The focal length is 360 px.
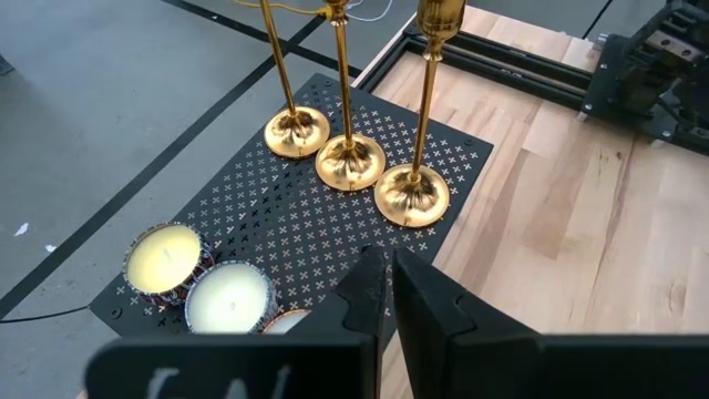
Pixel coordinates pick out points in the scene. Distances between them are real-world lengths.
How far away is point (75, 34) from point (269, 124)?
8.114ft

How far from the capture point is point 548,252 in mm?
444

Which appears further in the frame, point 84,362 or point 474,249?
point 84,362

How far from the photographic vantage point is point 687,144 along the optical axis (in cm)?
51.7

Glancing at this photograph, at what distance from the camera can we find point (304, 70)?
73.65 inches

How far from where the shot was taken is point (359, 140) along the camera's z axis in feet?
1.145

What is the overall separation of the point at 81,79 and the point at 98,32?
0.403 meters

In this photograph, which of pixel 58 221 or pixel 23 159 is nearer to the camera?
pixel 58 221

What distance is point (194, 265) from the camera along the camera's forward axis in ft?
0.860

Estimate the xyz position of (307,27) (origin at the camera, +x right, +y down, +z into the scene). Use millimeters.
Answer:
(-290, -1019, 2071)

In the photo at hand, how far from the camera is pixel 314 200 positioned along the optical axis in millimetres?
332

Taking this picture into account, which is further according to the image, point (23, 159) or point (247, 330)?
point (23, 159)

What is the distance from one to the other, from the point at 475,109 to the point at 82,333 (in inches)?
55.89

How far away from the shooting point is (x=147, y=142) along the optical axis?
1.638m

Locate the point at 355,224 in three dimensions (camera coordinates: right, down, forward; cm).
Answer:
(-0.2, 1.9, 31.7)

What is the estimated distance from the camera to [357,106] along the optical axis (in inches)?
15.38

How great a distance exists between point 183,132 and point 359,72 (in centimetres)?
91.2

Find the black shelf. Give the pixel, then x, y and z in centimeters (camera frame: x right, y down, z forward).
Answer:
(277, 222), at (-7.1, 1.7, 32.0)
